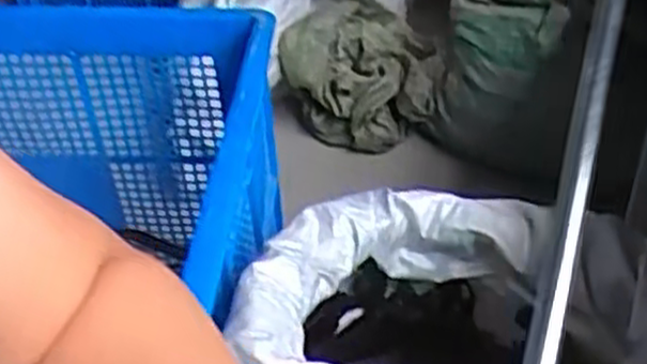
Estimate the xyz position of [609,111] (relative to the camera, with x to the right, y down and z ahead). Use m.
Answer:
(0.463, -0.115, 1.289)

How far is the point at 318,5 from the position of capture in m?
1.626

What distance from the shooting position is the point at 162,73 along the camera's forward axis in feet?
3.215

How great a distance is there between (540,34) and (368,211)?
61.8 centimetres

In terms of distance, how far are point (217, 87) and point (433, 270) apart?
339 millimetres

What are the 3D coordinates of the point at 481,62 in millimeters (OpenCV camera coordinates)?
(274, -205, 1405)

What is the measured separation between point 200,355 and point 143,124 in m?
0.743

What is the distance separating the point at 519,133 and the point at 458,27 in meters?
0.224

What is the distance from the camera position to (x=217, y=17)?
895 mm

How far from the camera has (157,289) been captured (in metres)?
0.381

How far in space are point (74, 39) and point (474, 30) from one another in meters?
0.704

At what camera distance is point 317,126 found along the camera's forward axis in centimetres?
161.3

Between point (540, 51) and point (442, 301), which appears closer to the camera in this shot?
point (442, 301)

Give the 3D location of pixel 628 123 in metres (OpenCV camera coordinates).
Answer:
(0.486, -0.095, 1.262)

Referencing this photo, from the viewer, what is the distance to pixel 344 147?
159.5 cm

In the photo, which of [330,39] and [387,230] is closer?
[387,230]

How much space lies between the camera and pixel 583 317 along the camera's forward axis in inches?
29.00

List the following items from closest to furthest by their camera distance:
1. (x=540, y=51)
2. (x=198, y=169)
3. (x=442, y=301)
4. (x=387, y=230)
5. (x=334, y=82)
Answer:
(x=387, y=230), (x=442, y=301), (x=198, y=169), (x=540, y=51), (x=334, y=82)

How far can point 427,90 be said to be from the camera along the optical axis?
151.1 cm

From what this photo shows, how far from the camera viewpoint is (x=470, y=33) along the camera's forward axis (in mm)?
1430

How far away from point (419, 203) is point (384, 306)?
12.9cm

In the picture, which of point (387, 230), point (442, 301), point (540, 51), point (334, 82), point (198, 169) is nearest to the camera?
point (387, 230)

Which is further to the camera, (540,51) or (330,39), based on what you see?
(330,39)
